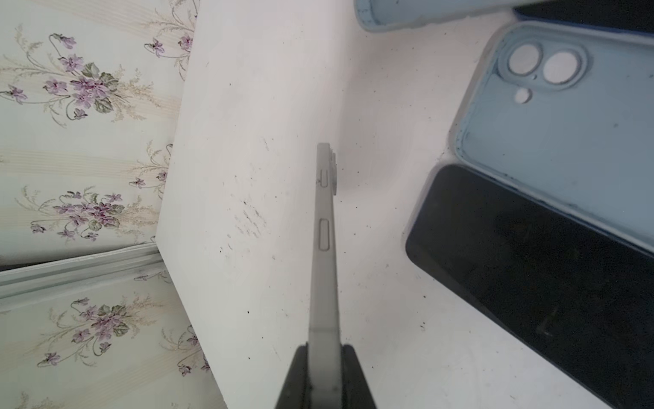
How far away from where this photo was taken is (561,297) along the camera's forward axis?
15.2 cm

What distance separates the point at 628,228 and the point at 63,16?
575 mm

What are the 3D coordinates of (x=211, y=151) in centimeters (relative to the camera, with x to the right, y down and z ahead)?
(-16.6, -7.1, 41.2)

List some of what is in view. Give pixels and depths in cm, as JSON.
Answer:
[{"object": "silver phone", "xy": [323, 246], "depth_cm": 10.3}]

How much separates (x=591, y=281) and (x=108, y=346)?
64.8 cm

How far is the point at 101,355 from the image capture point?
1.601 feet

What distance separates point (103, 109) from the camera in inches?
17.39

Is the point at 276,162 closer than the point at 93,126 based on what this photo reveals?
Yes

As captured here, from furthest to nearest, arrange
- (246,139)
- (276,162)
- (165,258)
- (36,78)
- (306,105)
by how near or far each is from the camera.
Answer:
(165,258) > (36,78) > (246,139) > (276,162) > (306,105)

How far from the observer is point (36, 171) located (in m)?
0.45

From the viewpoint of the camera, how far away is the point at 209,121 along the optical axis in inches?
16.09

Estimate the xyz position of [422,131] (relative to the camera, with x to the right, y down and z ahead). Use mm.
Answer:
(66, -48, 200)

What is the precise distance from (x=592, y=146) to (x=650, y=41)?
4.4 centimetres

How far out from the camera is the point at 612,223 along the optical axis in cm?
13.9

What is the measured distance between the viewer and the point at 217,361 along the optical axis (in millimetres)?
461

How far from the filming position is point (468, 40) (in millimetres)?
175

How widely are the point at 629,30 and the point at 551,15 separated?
3.1 centimetres

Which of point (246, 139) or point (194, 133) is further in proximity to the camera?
point (194, 133)
